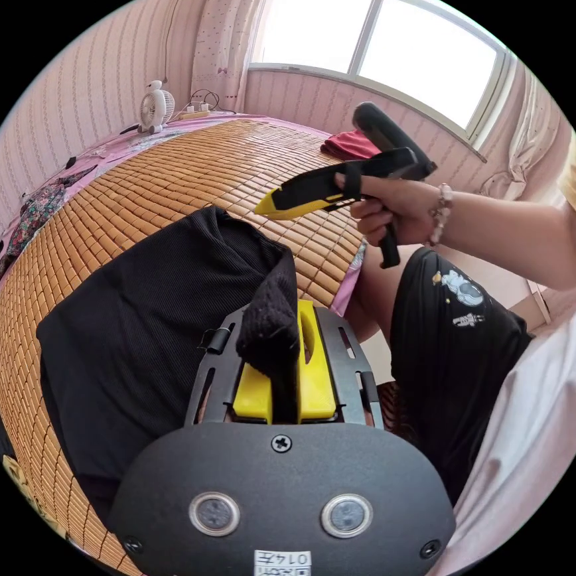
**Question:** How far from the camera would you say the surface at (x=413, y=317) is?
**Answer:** ~225 mm

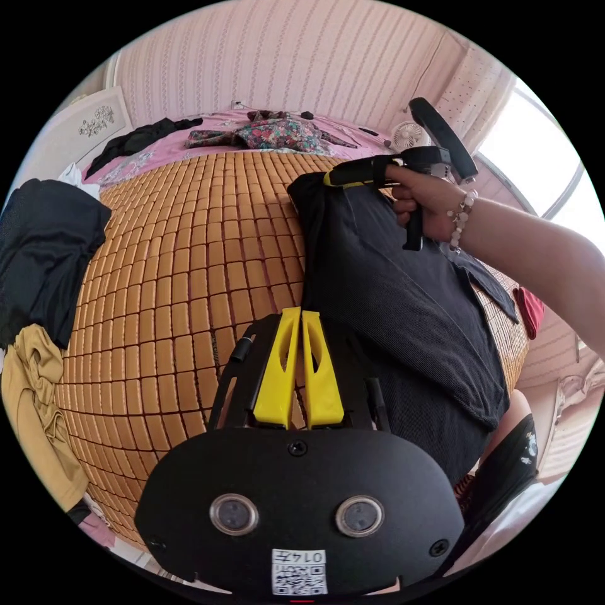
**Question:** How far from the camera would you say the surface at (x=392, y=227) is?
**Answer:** ~310 mm

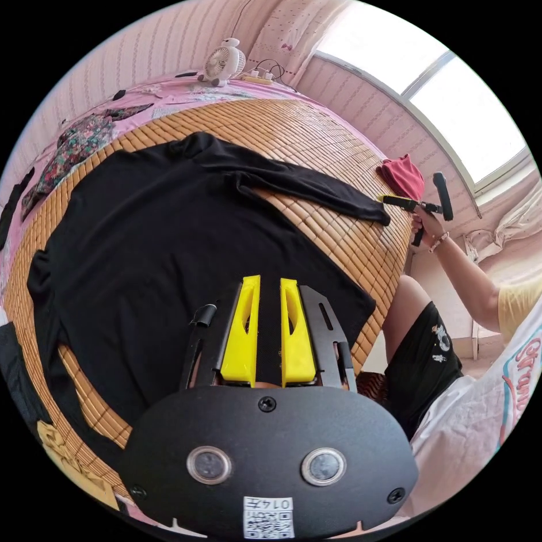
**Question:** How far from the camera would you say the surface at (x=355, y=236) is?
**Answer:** ~331 mm

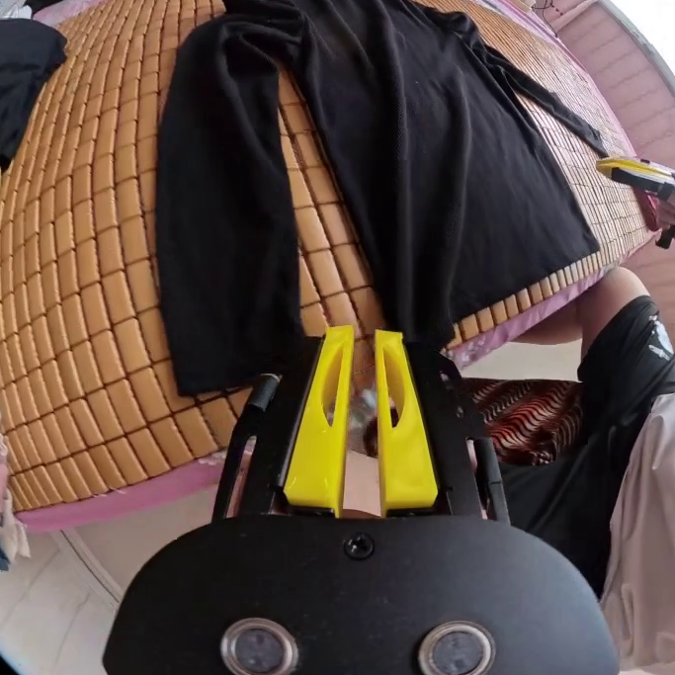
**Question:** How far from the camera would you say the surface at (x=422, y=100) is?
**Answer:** ~251 mm

